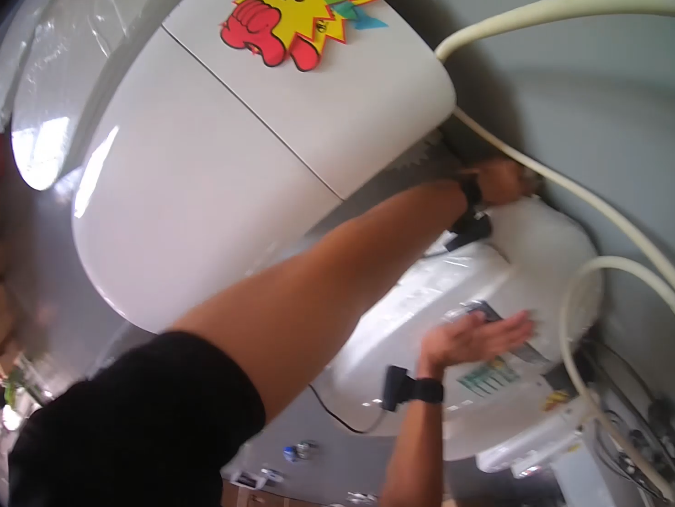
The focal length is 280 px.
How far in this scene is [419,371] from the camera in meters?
0.385

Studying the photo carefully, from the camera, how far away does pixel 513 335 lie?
1.198 feet

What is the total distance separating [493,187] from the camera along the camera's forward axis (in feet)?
1.182

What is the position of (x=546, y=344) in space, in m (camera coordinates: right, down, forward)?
(0.371, 0.161, 0.382)

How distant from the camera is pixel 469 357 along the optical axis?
1.283 ft

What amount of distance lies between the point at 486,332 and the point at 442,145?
21.66 inches

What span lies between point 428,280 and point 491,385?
325 mm

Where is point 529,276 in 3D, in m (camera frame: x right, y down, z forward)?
(0.265, 0.030, 0.324)

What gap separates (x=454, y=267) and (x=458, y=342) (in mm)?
112

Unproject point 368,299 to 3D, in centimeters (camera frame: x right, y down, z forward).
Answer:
(2.6, 3.9, 23.8)

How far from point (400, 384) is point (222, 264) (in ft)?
1.028

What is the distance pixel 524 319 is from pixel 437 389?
17.3 cm

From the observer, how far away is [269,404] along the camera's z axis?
14.5 cm

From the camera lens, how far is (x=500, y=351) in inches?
15.13

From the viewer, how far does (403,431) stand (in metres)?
0.332

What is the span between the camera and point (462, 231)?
1.097ft

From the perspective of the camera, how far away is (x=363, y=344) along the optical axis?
46.5cm
